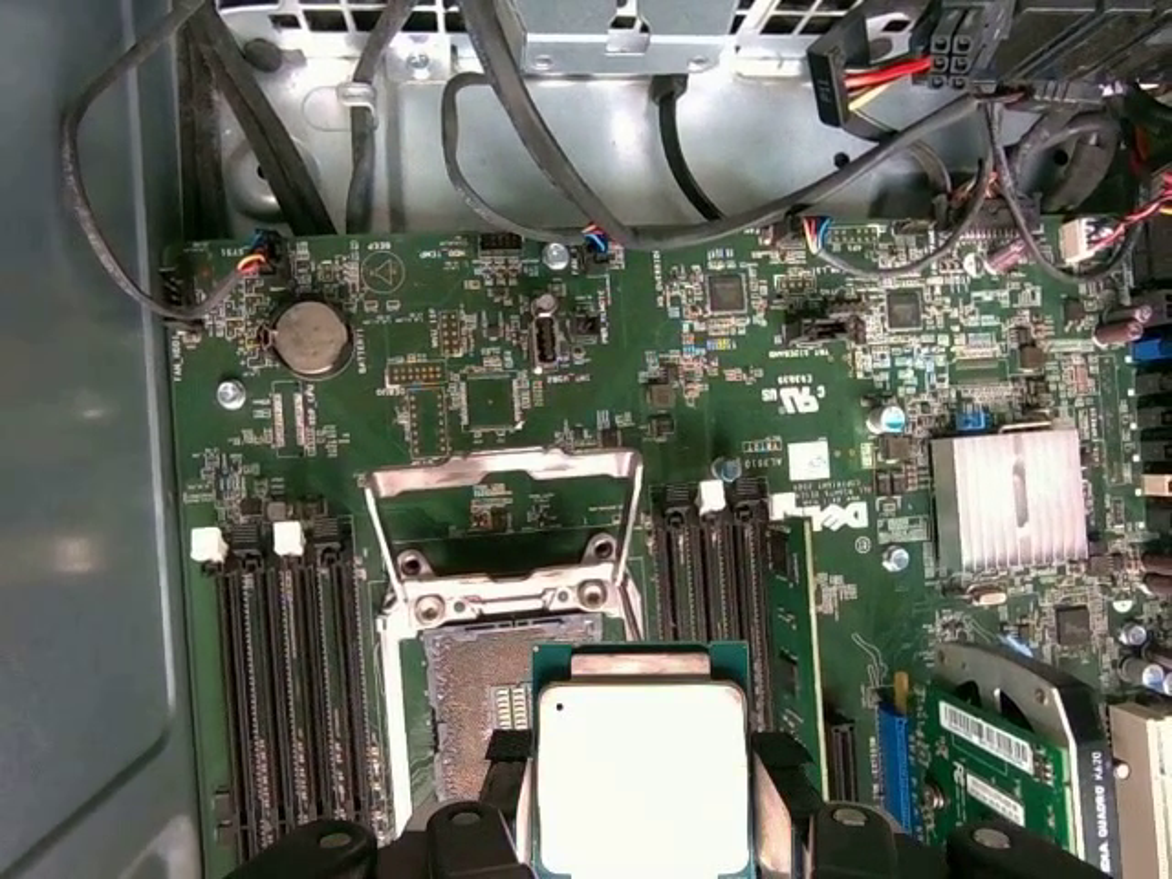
(1) Would rotating the camera to the left push the finned heatsink further from the centre of view?
Solution: yes
(2) If you ran np.flipud on the photo, which side would the finned heatsink appear on, right or left?
Solution: right
(3) Working up from the photo's lower edge, would the coin battery at pixel (312,337) be met later than the finned heatsink?
Solution: yes
